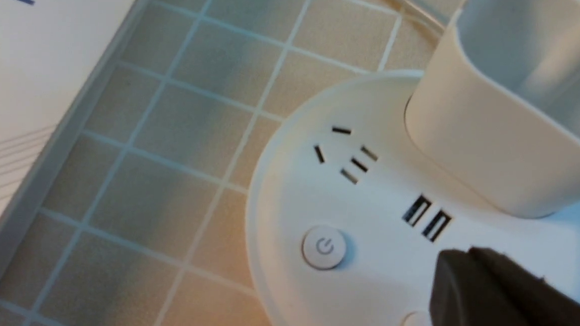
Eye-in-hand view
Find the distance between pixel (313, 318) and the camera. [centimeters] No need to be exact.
15 centimeters
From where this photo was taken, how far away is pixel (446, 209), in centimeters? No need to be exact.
16 centimeters
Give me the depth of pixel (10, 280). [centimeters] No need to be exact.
18 centimeters
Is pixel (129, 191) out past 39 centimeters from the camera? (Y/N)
N
